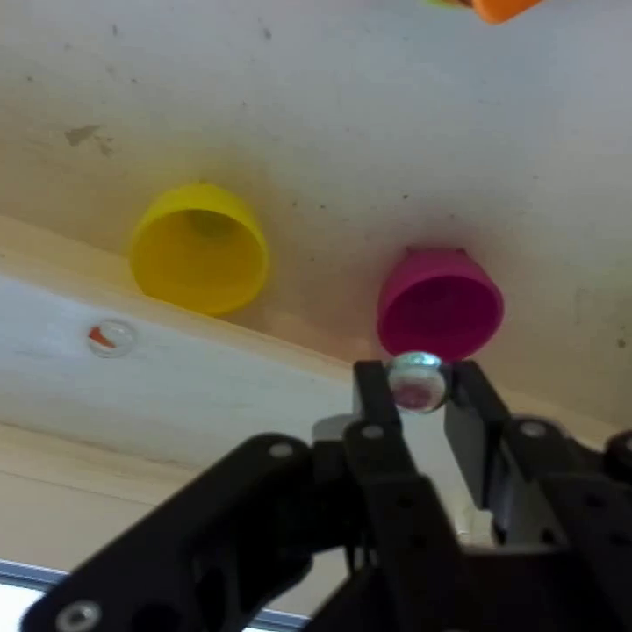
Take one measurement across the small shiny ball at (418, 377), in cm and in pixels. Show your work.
Actual size ≈ 1.6 cm
Edges: (418, 351), (418, 412)
Size in pixels = 412 - 351 = 61 px
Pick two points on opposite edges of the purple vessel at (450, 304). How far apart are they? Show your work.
Actual size ≈ 5.9 cm
Edges: (379, 296), (503, 311)
Size in pixels = √((503 - 379)² + (311 - 296)²) = 125 px
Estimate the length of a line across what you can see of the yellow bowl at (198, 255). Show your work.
Actual size ≈ 5.9 cm
Edges: (136, 225), (270, 272)
Size in pixels = √((270 - 136)² + (272 - 225)²) = 142 px
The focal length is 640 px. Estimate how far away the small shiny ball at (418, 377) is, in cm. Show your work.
Depth = focal length × actual size / size in pixels = 640 × 1.6 / 61 = 16.8 cm
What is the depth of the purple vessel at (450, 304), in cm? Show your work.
Depth = focal length × actual size / size in pixels = 640 × 5.9 / 125 = 30.2 cm
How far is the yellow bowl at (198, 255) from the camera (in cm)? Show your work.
Depth = focal length × actual size / size in pixels = 640 × 5.9 / 142 = 26.6 cm
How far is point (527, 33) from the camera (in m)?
0.251
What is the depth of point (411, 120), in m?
0.272
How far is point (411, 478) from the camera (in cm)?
10.5
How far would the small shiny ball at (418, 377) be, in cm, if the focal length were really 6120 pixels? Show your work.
Depth = focal length × actual size / size in pixels = 6120 × 1.6 / 61 = 160.5 cm
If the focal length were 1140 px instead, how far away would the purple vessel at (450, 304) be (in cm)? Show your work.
Depth = focal length × actual size / size in pixels = 1140 × 5.9 / 125 = 53.8 cm
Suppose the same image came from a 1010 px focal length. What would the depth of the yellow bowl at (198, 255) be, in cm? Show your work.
Depth = focal length × actual size / size in pixels = 1010 × 5.9 / 142 = 42.0 cm
